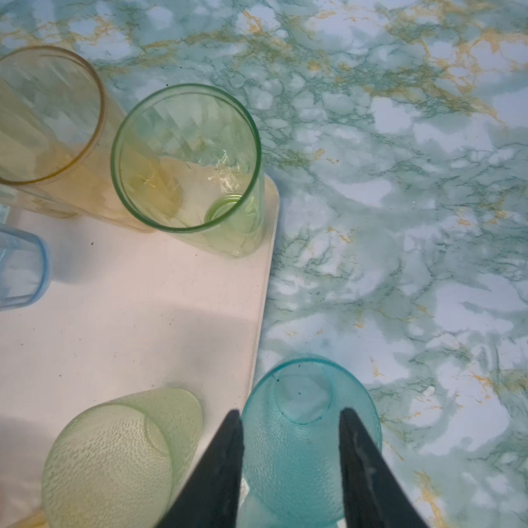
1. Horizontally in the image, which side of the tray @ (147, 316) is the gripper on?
Right
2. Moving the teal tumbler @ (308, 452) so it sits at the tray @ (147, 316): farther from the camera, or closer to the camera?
Farther
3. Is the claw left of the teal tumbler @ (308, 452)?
Yep
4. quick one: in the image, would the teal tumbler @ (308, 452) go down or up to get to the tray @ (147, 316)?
Up
